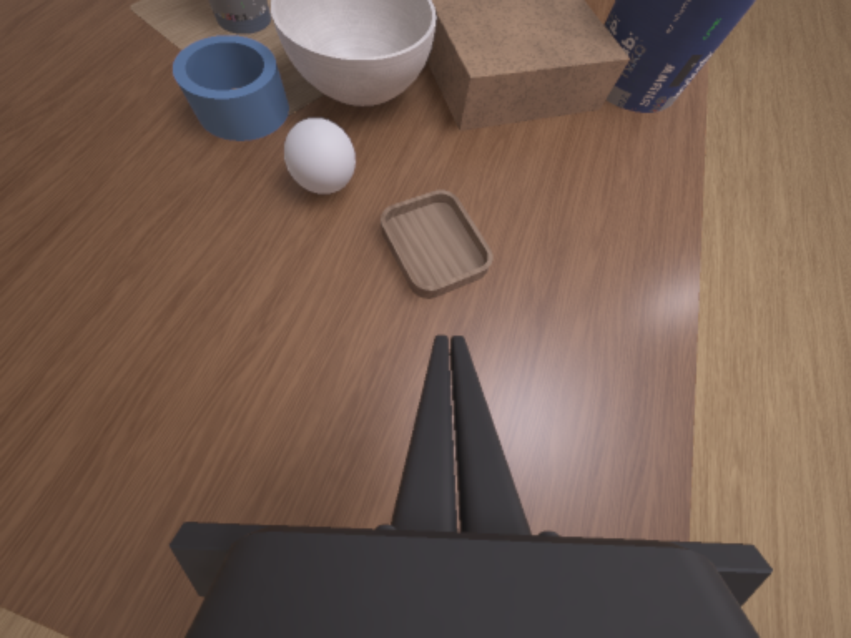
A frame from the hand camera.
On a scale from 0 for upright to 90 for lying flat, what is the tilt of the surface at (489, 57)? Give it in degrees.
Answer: 90 degrees
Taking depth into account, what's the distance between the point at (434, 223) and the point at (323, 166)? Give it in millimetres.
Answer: 118 millimeters
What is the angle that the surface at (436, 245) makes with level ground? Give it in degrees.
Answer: 0 degrees
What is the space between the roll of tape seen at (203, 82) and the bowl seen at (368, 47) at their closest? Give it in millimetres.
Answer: 13 millimeters
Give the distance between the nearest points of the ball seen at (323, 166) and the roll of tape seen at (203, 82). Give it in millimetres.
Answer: 62 millimeters
